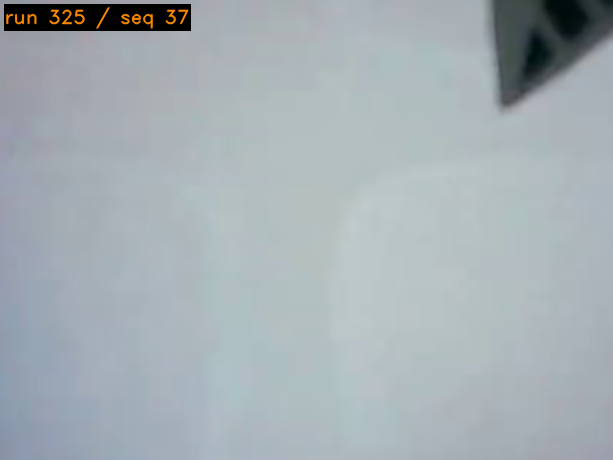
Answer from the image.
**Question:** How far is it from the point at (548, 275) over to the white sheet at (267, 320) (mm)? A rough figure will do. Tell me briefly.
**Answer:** 89 mm or so.

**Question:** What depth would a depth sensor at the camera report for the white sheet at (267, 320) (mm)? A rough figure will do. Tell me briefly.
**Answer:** 215 mm, roughly.

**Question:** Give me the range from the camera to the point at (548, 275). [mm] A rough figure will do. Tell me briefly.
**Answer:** Depth: 215 mm.

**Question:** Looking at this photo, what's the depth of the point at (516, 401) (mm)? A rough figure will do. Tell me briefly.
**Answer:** Close to 222 mm.

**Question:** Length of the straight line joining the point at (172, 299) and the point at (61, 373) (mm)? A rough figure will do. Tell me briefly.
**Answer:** About 45 mm apart.

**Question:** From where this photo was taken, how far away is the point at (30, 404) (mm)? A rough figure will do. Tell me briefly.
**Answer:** Close to 219 mm.

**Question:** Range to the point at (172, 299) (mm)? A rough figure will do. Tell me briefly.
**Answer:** It's 213 mm away.

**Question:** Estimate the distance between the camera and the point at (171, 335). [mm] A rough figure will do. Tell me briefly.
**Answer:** Estimated at 216 mm.

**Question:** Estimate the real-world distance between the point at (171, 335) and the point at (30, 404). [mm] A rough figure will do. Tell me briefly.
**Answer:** Straight line: 54 mm.

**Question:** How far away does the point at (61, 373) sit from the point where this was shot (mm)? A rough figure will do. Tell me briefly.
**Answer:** 217 mm, roughly.

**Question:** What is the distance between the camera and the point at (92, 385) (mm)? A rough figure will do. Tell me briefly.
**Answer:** Depth: 218 mm.

